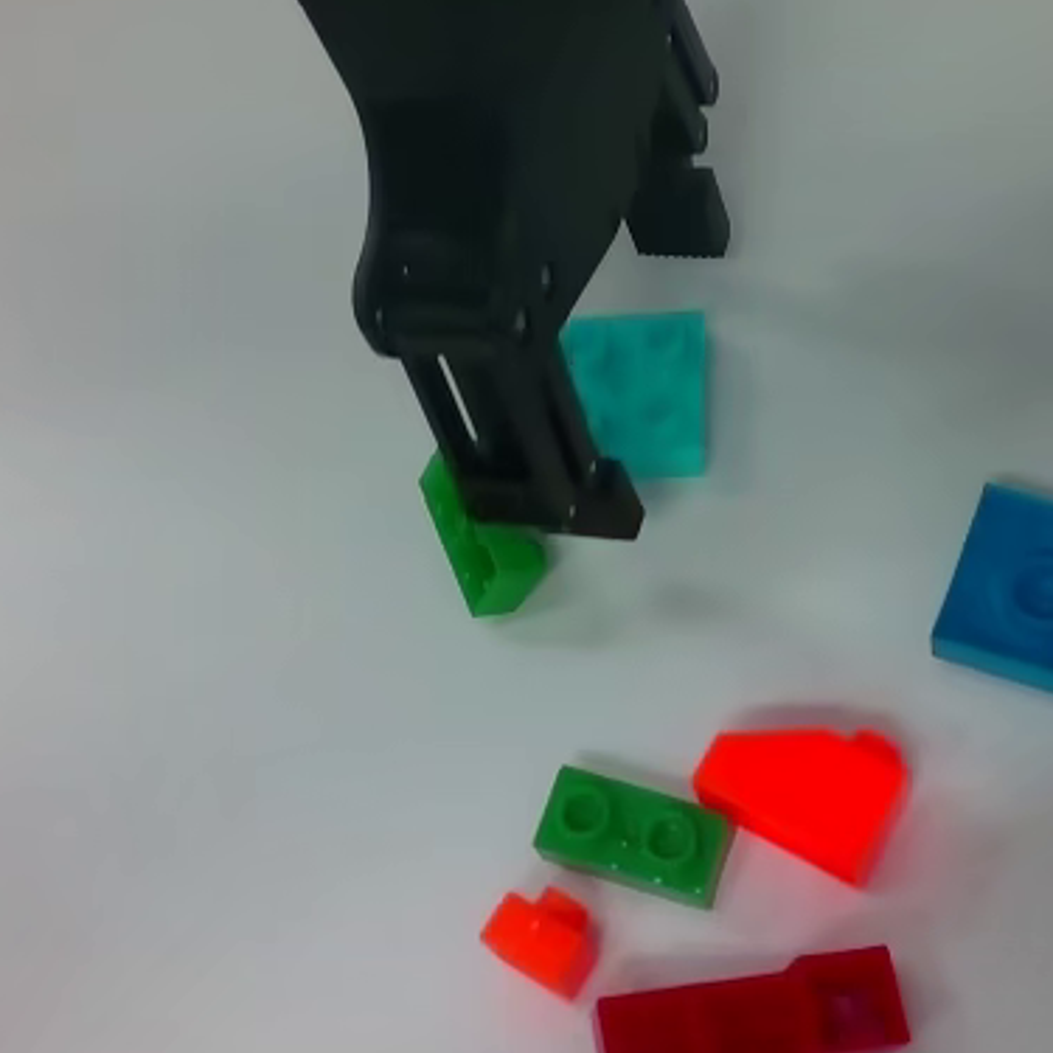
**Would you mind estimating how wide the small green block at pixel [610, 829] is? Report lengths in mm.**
16 millimetres

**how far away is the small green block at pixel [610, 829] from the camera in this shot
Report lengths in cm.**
29.3 centimetres

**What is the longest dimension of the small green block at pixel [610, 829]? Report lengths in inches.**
1.3 inches

